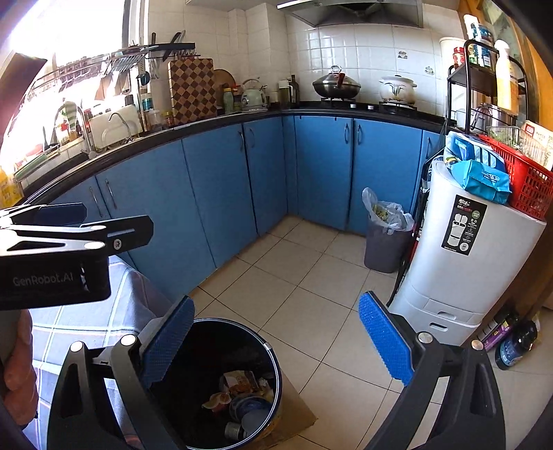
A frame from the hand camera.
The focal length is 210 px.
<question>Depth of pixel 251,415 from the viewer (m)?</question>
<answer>0.293 m or so.</answer>
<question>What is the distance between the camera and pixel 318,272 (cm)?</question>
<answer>That's 111.6 cm.</answer>
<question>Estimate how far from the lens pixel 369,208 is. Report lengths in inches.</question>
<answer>Looks like 37.7 in.</answer>
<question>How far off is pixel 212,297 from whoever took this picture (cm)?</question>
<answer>Somewhere near 100.8 cm.</answer>
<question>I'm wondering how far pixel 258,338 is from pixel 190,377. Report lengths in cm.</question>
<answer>~24.0 cm</answer>
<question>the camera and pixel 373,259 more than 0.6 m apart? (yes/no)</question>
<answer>Yes.</answer>
